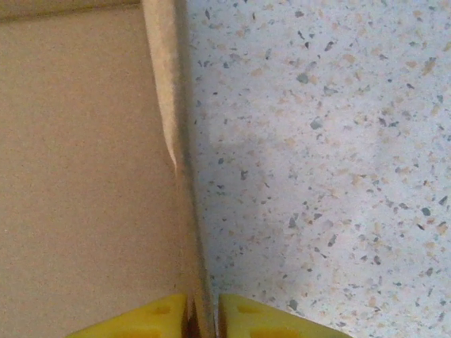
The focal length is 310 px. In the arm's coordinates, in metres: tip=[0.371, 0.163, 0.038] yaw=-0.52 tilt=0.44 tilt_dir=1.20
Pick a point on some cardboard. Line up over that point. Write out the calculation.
Cardboard: at (71, 230)
Spot straight below the gripper: (203, 309)
Gap right in the image ≈ -0.052 m
Gap up in the image ≈ 0.021 m
Image right, in the arm's axes = (cos(yaw), sin(yaw)) = (cos(-0.52), sin(-0.52)) = (0.868, -0.497)
Image up, in the arm's axes = (-sin(yaw), cos(yaw)) = (0.497, 0.868)
Move = gap right × image right + gap up × image up = -0.052 × (0.868, -0.497) + 0.021 × (0.497, 0.868) = (-0.035, 0.044) m
Target = tip + move = (0.371, 0.163) + (-0.035, 0.044) = (0.336, 0.207) m
Length of the move = √((-0.035)² + 0.044²) = 0.056 m
Lined up before moving (within 0.02 m)? 0.056 ≥ 0.02, so no
